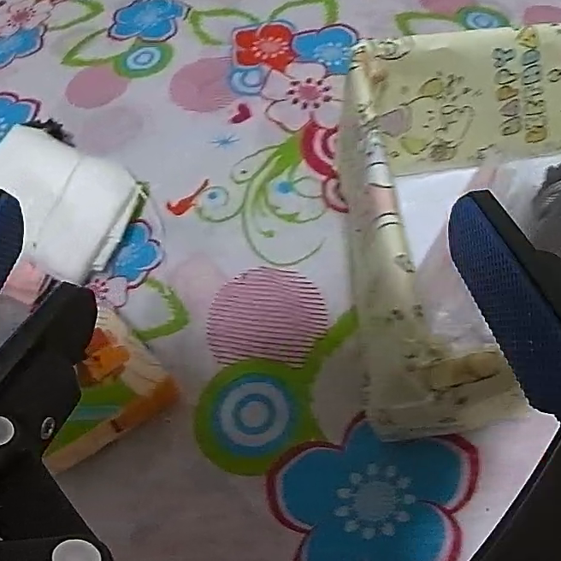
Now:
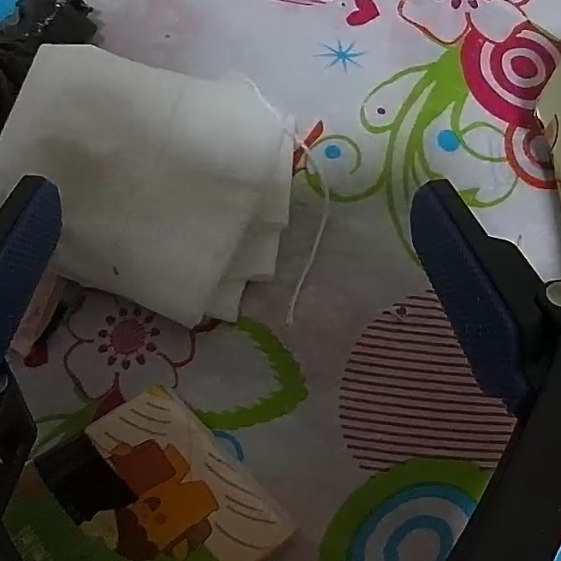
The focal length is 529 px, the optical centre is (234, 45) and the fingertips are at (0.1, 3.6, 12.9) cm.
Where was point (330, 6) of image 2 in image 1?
[221, 112]
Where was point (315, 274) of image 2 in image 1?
[196, 257]
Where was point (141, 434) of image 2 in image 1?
[94, 326]
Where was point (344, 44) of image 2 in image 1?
[227, 135]
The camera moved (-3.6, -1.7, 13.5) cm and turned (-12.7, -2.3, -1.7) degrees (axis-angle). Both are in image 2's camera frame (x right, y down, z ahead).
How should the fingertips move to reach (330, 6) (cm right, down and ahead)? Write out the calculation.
In image 1: (221, 112)
Lens distortion: small
With the camera's turn undone = (221, 112) rotated by (12.7, 2.3, 1.7) degrees = (242, -6)
Parallax in x = 242 - 330 = -88 px
Pixels from centre = 242 - 234 = 8 px
Depth = (focal length * move right - pixels from centre * move ahead) / parallax = (529 * (-3.6) - 8 * 13.5) / (-88) = (-1904.4 - 108) / (-88) = -2012.4 / (-88) = 22.9 cm
Right of the camera = (x - centre x) * depth / focal length = (330 - 234) * 22.9 / 529 = 4.2 cm
Down from the camera = (y - centre y) * depth / focal length = (6 - 45) * 22.9 / 529 = -1.7 cm
From the fingertips = (right, down, depth) - fingertips = (4.2, -1.7, 22.9) - (0.1, 3.6, 12.9) = (4.1, -5.3, 10.0) cm
Between the fingers? no
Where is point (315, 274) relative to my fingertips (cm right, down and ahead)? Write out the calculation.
In image 1: (196, 257)
Lens distortion: noticeable, but triangulation still works here
With the camera's turn undone = (196, 257) rotated by (12.7, 2.3, 1.7) degrees = (215, 129)
Parallax in y = 129 - 274 = -145 px
Pixels from centre = 129 - 45 = 84 px
Depth = (focal length * move down - pixels from centre * move ahead) / parallax = (529 * (-1.7) - 84 * 13.5) / (-145) = (-899.3 - 1134) / (-145) = -2033.3 / (-145) = 14.0 cm
Right of the camera ≈ 2.3 cm
Down from the camera ≈ 6.5 cm
From the fingertips = (right, down, depth) - fingertips = (2.3, 6.5, 14.0) - (0.1, 3.6, 12.9) = (2.2, 2.9, 1.1) cm
Between the fingers? no
